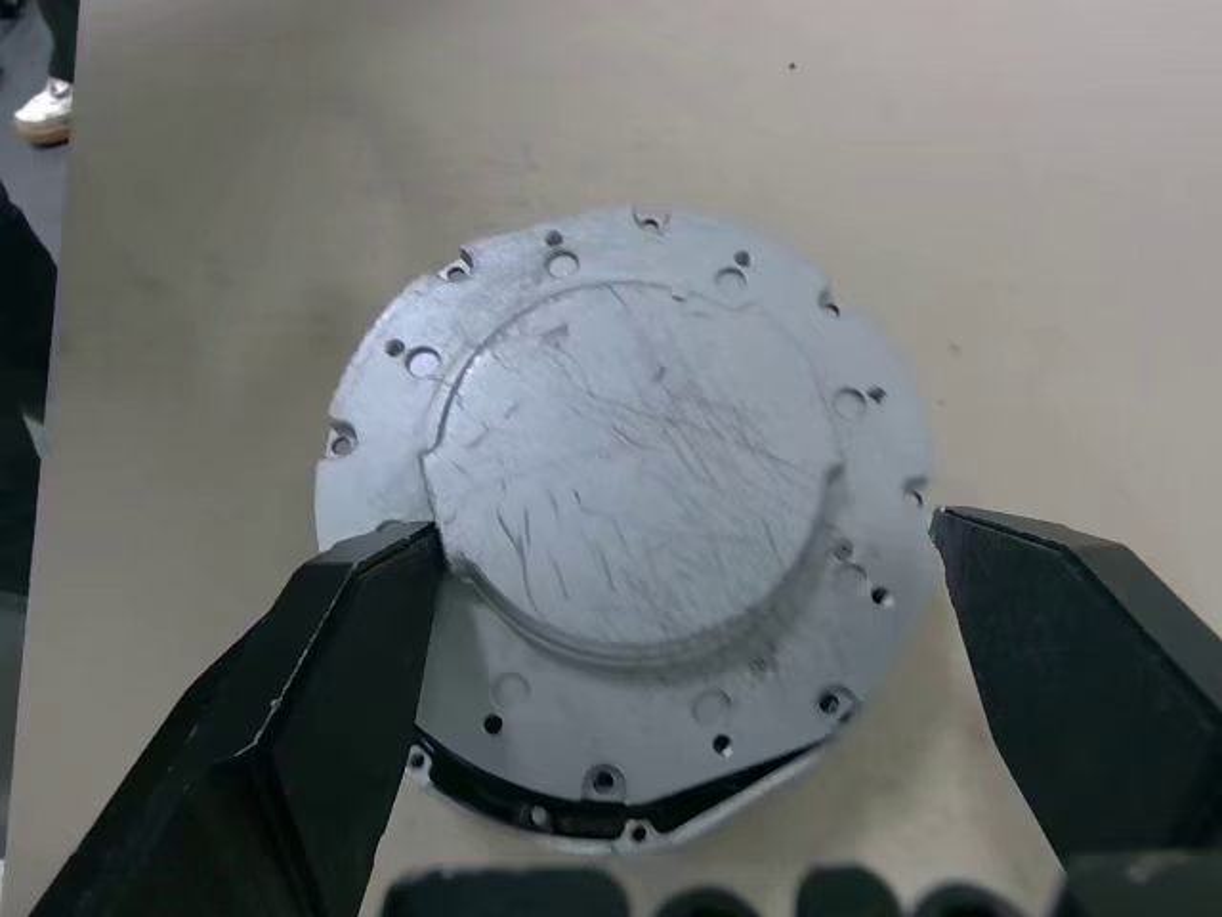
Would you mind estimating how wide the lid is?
7.1 centimetres
